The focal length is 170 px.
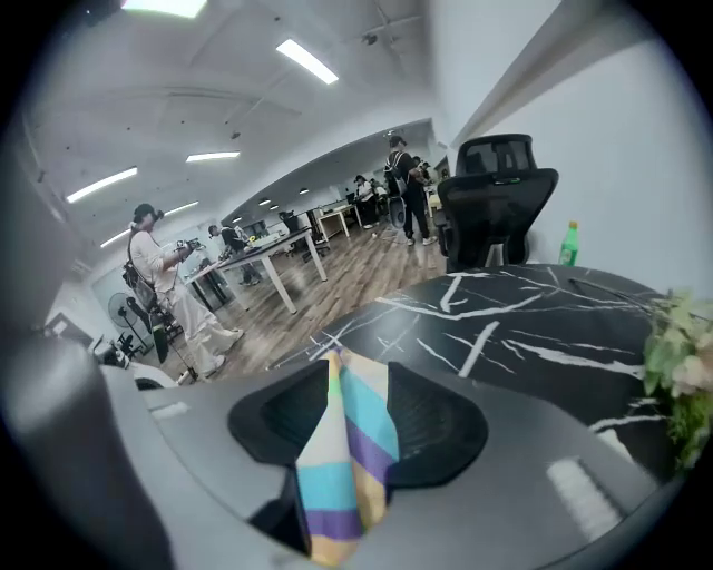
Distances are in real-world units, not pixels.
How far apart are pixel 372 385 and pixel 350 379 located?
0.029m

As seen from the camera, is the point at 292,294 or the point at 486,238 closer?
the point at 486,238

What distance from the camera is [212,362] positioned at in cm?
126.4

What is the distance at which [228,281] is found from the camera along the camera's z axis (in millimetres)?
2077

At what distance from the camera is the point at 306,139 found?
3041 millimetres

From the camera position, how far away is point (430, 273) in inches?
66.58

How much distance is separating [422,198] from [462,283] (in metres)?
2.380

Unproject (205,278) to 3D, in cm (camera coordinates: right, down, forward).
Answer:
(-332.1, -0.7, 286.0)

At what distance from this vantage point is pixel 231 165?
10.914 feet

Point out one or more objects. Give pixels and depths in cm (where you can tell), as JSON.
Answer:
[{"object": "green bottle", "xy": [568, 243]}, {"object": "black office chair", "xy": [500, 183], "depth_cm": 45.7}]

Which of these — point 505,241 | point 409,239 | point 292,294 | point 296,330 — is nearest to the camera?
point 505,241

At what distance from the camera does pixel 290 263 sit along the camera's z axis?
151.30 inches

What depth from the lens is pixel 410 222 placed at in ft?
8.036

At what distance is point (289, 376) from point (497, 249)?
0.996 m

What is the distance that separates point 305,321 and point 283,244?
83.5 cm

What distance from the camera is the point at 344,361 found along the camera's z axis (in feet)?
0.676

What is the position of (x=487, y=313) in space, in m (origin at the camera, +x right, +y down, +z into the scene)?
(0.175, 0.047, 0.197)

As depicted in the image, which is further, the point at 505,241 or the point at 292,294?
the point at 292,294
